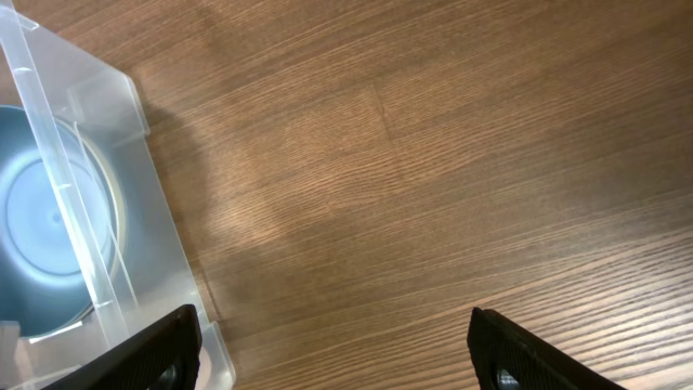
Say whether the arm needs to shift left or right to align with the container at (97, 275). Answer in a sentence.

I'm going with left.

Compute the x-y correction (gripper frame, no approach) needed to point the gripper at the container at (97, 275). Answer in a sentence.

Move the gripper 16.2 cm left and 7.3 cm down.

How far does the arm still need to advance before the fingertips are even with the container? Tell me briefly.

11.3 cm forward.

